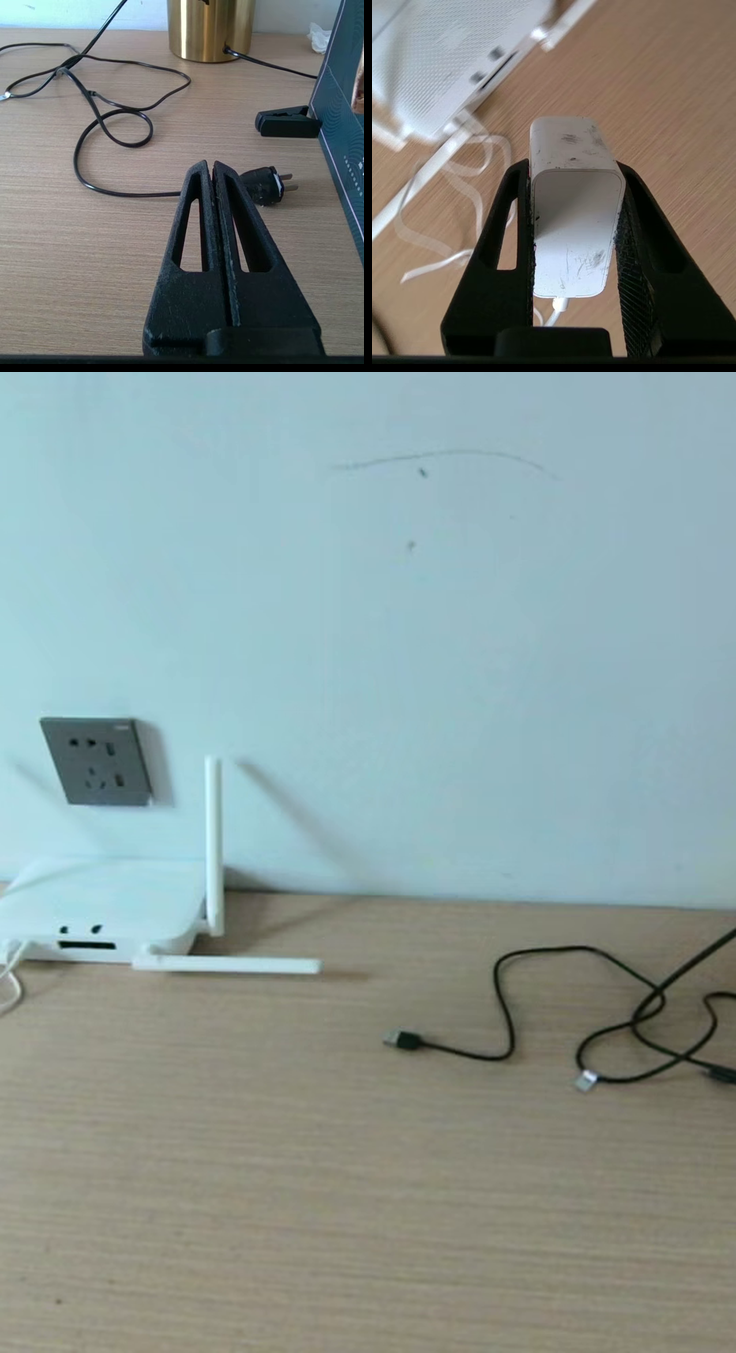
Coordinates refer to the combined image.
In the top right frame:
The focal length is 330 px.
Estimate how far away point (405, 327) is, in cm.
35.5
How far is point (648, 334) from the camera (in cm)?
7.4
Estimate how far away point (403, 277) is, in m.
0.360
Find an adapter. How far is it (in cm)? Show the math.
Position in the image: (575, 212)
Edges: (532, 208), (621, 205)
Span in pixels = sqrt((621 - 532)^2 + (208 - 205)^2) = 89 px
True span: about 2.9 cm
Depth = focal length * true span / span in pixels = 330 * 2.9 / 89 = 10.8 cm
